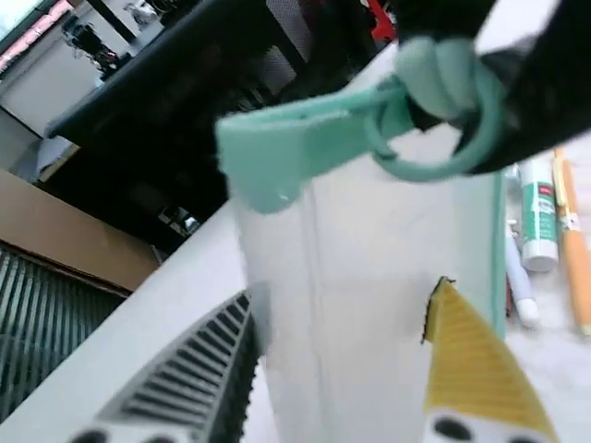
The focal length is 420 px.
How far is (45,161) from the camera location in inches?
60.51

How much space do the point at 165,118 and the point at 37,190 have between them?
0.985 meters

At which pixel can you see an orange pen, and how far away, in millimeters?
(572, 250), 258 millimeters

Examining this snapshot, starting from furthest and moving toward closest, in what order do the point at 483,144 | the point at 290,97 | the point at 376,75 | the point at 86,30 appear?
the point at 86,30
the point at 290,97
the point at 376,75
the point at 483,144

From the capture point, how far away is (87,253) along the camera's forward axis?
1.182 meters

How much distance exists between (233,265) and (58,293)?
2.790 feet

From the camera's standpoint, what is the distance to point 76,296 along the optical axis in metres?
1.147

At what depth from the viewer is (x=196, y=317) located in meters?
0.451

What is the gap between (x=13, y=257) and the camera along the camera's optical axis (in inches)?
41.77

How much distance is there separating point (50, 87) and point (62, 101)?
0.237 feet

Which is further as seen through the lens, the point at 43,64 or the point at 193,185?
the point at 43,64

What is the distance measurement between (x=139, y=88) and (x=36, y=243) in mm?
717

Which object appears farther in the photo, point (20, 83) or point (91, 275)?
point (20, 83)

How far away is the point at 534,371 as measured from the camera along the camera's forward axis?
23.6 centimetres

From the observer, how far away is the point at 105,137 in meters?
0.556

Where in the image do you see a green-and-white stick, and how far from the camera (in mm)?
(537, 217), 281 mm

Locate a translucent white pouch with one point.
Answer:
[369, 278]

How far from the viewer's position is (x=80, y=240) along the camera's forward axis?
122.7cm

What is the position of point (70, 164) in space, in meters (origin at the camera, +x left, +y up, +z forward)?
(0.814, 0.213, 1.520)

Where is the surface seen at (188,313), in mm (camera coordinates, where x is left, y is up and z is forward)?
(118, -100, 462)
